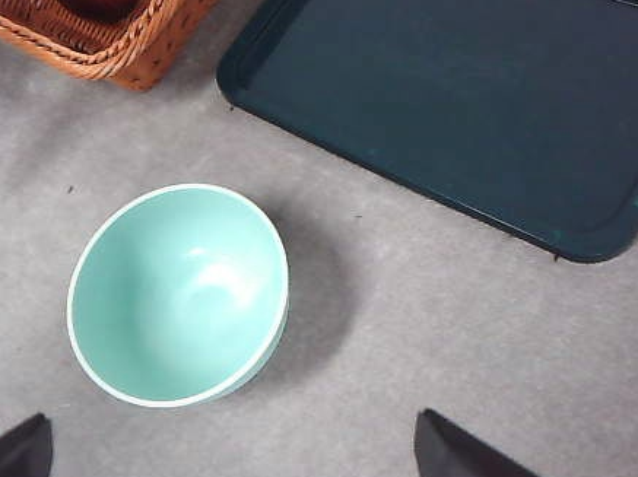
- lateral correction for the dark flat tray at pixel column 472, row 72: Right.
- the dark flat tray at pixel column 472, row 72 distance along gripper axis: 296 mm.
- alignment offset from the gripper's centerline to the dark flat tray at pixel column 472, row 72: Right by 138 mm; up by 43 mm.
